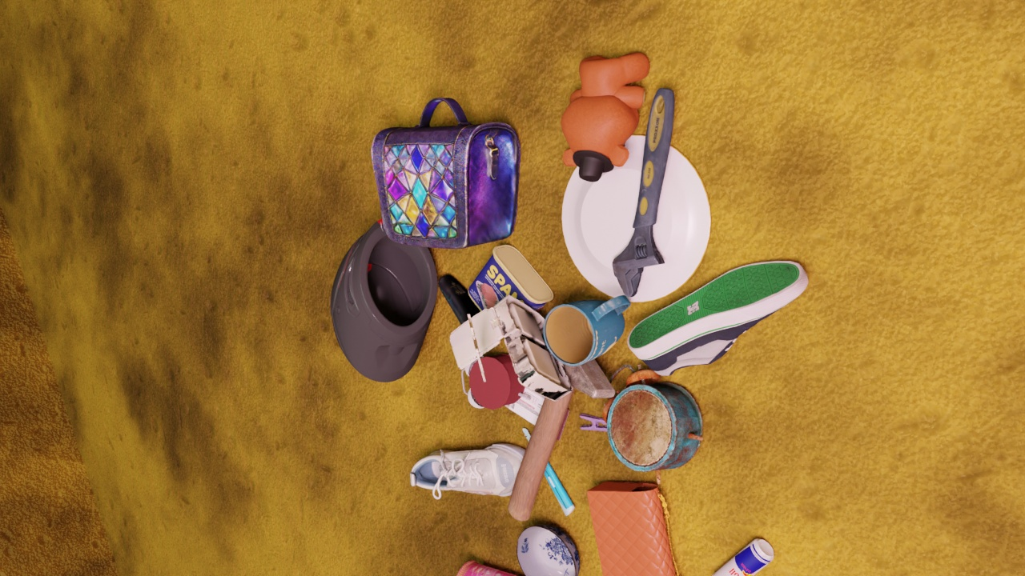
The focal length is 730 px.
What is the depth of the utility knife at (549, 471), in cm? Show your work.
Opposite edges: (525, 427), (571, 513)
Real size parallel to the image plane ≈ 15.4 cm
Size in pixels = √((571 − 525)² + (513 − 427)²) = 98 px
Distance = focal length × real size ÷ size in pixels = 730 × 15.4 ÷ 98 = 114.7 cm
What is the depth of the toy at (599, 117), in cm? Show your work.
Opposite edges: (626, 54), (588, 181)
Real size parallel to the image plane ≈ 17.4 cm
Size in pixels = √((626 − 588)² + (181 − 54)²) = 133 px
Distance = focal length × real size ÷ size in pixels = 730 × 17.4 ÷ 133 = 95.5 cm
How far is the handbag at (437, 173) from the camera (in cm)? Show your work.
Opposite edges: (443, 97), (443, 248)
Real size parallel to the image plane ≈ 23.3 cm
Size in pixels = 248 − 97 = 151 px
Distance = focal length × real size ÷ size in pixels = 730 × 23.3 ÷ 151 = 112.6 cm
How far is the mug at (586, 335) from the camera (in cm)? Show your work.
Opposite edges: (543, 331), (624, 331)
Real size parallel to the image plane ≈ 11.1 cm
Size in pixels = 624 − 543 = 81 px
Distance = focal length × real size ÷ size in pixels = 730 × 11.1 ÷ 81 = 100.0 cm
